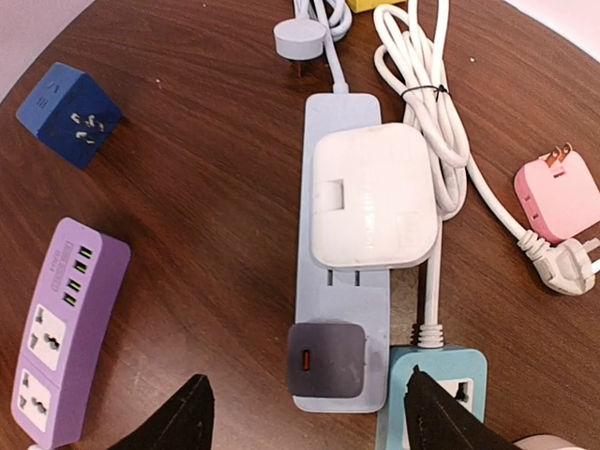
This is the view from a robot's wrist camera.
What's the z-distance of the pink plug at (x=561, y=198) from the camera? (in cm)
approx. 16 cm
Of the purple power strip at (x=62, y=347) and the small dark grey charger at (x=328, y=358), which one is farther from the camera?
the purple power strip
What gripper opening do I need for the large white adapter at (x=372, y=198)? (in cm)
approx. 5 cm
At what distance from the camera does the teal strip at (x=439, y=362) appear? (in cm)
approx. 13 cm
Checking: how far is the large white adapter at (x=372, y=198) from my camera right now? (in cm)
approx. 13 cm
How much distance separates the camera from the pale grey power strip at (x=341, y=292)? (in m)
approx. 0.15 m
